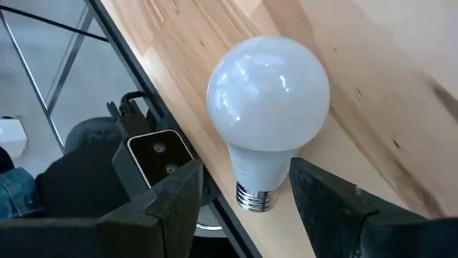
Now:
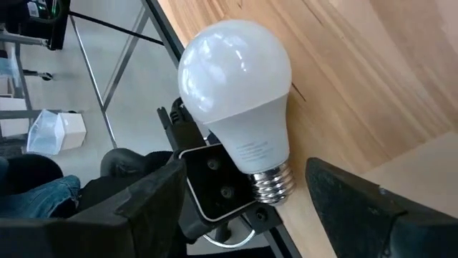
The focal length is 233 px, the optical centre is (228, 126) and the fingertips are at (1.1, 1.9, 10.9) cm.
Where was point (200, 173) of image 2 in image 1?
[148, 155]
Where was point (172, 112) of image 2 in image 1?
[121, 106]
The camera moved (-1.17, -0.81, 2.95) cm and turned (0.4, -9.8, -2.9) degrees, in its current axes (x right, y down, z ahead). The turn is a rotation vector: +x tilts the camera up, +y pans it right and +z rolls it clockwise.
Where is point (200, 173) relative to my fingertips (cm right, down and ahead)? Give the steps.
Same point in image 1: (148, 155)
Lens distortion: small
With the camera's turn undone = (148, 155) rotated by (-0.4, 9.8, 2.9) degrees = (189, 152)
Shift in y = 152 - 173 = -21 px
Pixels from centre = 152 - 126 = 26 px
Depth = (focal length * move down - pixels from centre * move ahead) / shift = (233 * (-0.81) - 26 * 2.95) / (-21) = (-188.73 - 76.7) / (-21) = -265.43 / (-21) = 12.6 cm
Right of the camera = (x - centre x) * depth / focal length = (200 - 228) * 12.6 / 233 = -1.5 cm
Down from the camera = (y - centre y) * depth / focal length = (173 - 126) * 12.6 / 233 = 2.5 cm
From the fingertips = (right, down, depth) - fingertips = (-1.5, 2.5, 12.6) - (1.1, 1.9, 10.9) = (-2.6, 0.6, 1.7) cm
Would closing now pinch that exact spot? maybe
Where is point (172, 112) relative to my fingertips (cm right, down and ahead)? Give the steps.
Same point in image 1: (121, 106)
Lens distortion: small
With the camera's turn undone = (121, 106) rotated by (-0.4, 9.8, 2.9) degrees = (167, 105)
Shift in y = 105 - 112 = -7 px, too small to triangulate
Depth ≈ 16.8 cm
Right of the camera = (x - centre x) * depth / focal length = (172 - 228) * 16.8 / 233 = -4.0 cm
Down from the camera = (y - centre y) * depth / focal length = (112 - 126) * 16.8 / 233 = -1.0 cm
From the fingertips = (right, down, depth) - fingertips = (-4.0, -1.0, 16.8) - (1.1, 1.9, 10.9) = (-5.1, -2.9, 5.9) cm
Would closing now pinch that exact spot? no
